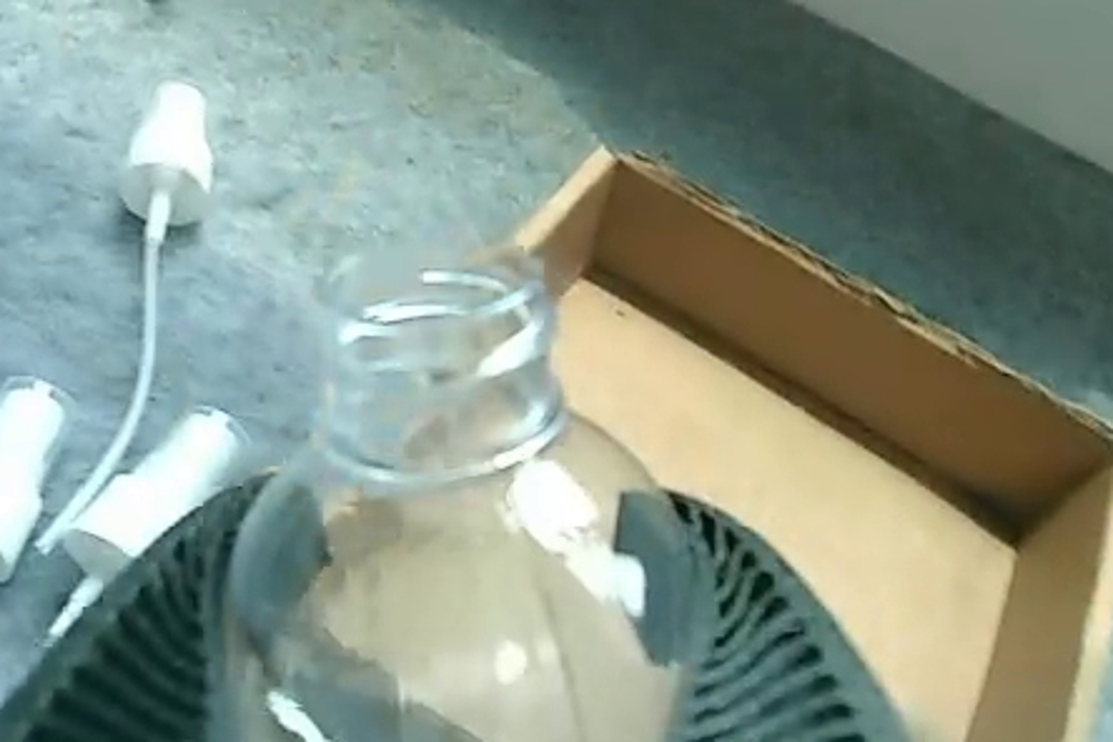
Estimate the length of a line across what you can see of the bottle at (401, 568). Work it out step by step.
Actual size ~ 4.2 cm
Opposite edges: (232, 567), (693, 572)
Apparent size = sqrt((693 - 232)**2 + (572 - 567)**2) = 461 px
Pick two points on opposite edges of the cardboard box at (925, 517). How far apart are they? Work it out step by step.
Actual size ~ 17.0 cm
Opposite edges: (618, 155), (1092, 715)
Apparent size = sqrt((1092 - 618)**2 + (715 - 155)**2) = 734 px
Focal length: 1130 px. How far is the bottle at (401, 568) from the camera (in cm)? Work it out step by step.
Depth = focal length * actual size / apparent size = 1130 * 4.2 / 461 = 10.3 cm
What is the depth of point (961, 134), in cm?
41.7
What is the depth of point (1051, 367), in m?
0.35
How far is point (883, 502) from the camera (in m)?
0.30
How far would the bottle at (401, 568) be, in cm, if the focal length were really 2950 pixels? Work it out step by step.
Depth = focal length * actual size / apparent size = 2950 * 4.2 / 461 = 26.9 cm
